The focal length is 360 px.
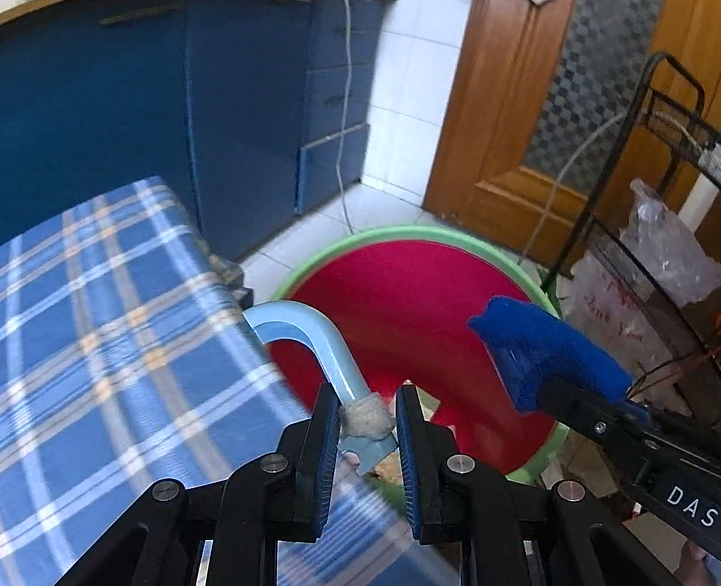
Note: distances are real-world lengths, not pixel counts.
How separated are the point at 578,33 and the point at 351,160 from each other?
87.2 cm

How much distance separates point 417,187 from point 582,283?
84.0 centimetres

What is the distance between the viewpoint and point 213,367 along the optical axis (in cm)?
17.3

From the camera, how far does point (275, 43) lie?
64.3 cm

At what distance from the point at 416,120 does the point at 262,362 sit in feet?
3.719

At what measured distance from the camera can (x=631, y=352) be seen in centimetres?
42.9

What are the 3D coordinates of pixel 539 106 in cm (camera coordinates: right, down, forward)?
(50.7, -53.8, 83.8)

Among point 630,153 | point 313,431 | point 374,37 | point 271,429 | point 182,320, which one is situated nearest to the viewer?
point 313,431

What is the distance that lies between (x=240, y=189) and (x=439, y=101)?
0.686 m

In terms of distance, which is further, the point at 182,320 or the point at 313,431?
the point at 182,320

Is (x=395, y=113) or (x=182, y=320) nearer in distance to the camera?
(x=182, y=320)

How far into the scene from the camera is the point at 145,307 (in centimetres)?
19.3

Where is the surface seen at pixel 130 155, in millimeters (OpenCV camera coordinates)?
(-400, -240, 497)

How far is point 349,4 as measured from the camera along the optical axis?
748 millimetres

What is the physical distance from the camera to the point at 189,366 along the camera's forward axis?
17.1cm

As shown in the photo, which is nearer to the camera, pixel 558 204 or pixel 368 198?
pixel 558 204

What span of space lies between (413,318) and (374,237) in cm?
9.8

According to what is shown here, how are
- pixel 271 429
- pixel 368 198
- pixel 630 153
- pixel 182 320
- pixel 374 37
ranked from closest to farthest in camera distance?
pixel 271 429 → pixel 182 320 → pixel 630 153 → pixel 374 37 → pixel 368 198

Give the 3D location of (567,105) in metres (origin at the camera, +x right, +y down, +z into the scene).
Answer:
(0.584, -0.541, 0.796)

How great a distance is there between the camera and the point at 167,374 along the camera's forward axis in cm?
16.5

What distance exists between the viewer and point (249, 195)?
0.857 meters

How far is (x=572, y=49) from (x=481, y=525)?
1.096 metres

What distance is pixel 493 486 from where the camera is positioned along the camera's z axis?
0.066 meters
